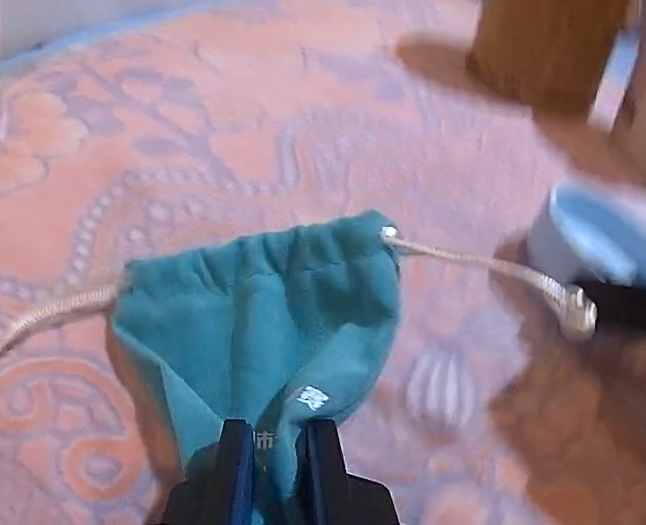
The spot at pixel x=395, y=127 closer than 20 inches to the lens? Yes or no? yes
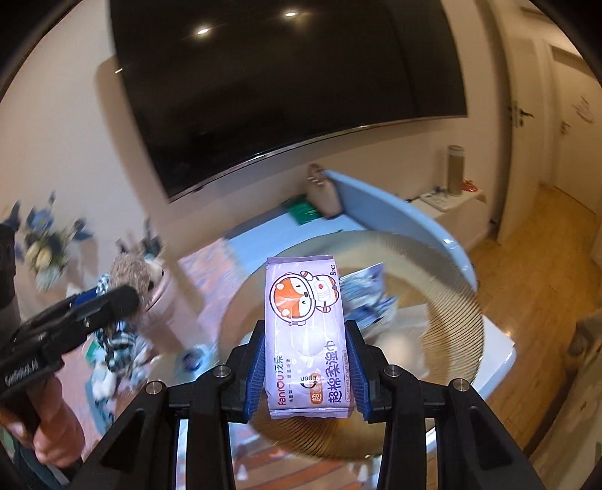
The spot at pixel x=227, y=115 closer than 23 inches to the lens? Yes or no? yes
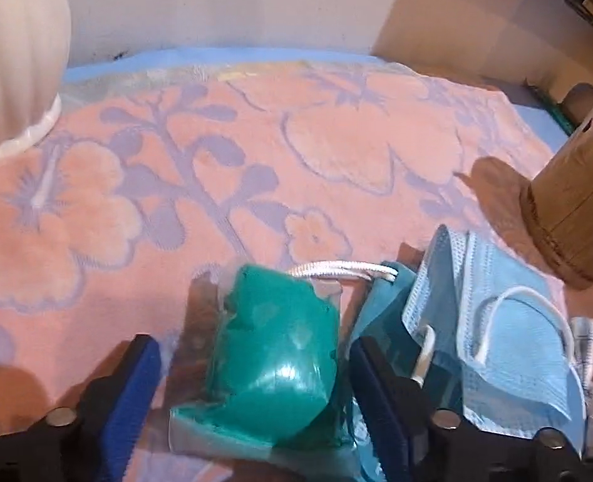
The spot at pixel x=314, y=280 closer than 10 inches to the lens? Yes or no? yes
